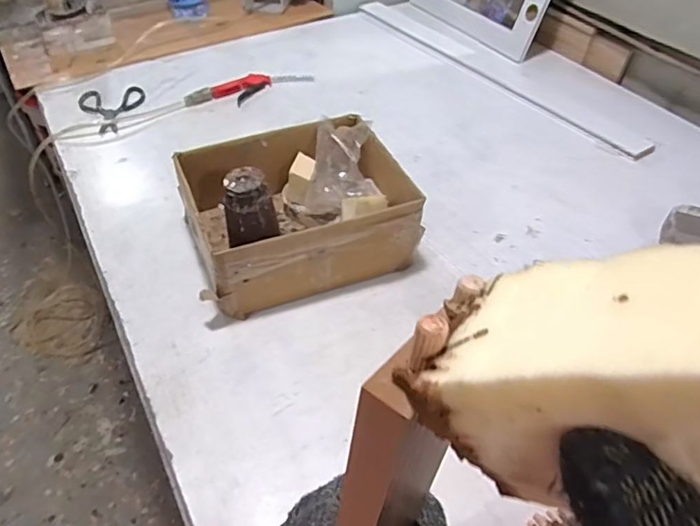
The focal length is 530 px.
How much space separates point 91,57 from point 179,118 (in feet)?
1.299

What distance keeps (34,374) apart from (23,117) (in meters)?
1.022

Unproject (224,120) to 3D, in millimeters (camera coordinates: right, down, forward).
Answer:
(-270, -298, 1147)

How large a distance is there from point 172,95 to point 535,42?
888 millimetres

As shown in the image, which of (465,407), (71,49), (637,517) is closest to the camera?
(637,517)

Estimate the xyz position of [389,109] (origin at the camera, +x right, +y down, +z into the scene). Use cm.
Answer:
(7.9, -32.8, 121.1)

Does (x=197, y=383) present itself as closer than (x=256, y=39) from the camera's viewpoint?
Yes

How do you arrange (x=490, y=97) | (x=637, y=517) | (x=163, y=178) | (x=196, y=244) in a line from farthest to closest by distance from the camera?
(x=490, y=97)
(x=163, y=178)
(x=196, y=244)
(x=637, y=517)

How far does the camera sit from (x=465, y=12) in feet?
5.215

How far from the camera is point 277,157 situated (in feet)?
2.986

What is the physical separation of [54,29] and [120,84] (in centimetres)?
28.9

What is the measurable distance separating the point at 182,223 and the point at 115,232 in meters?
0.120

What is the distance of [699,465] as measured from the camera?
10.9cm

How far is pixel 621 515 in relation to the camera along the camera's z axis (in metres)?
0.112

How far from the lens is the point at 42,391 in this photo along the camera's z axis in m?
1.634

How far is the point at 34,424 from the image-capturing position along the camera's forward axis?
1.548 m

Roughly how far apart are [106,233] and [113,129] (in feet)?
1.095

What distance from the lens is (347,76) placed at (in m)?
1.300

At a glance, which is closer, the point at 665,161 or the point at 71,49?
the point at 665,161

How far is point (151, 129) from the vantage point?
1128 millimetres

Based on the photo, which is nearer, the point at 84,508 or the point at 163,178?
the point at 163,178

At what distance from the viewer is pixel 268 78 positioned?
1272 millimetres

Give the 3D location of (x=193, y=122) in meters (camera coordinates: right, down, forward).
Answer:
(-0.334, -0.293, 1.134)
